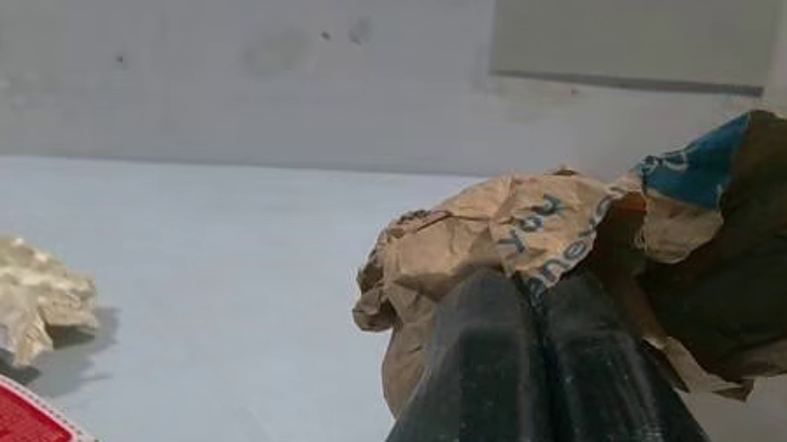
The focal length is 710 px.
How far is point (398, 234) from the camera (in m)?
0.15
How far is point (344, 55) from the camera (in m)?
0.85
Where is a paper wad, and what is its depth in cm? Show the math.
Location: (749, 258)
Opposite edges: (637, 165), (696, 391)
Size in pixels = √((696 - 637)² + (391 - 165)²) = 234 px
Physical size ≈ 3.8 cm
Depth = focal length · physical size / size in pixels = 710 · 3.8 / 234 = 11.5 cm
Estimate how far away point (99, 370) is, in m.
0.37
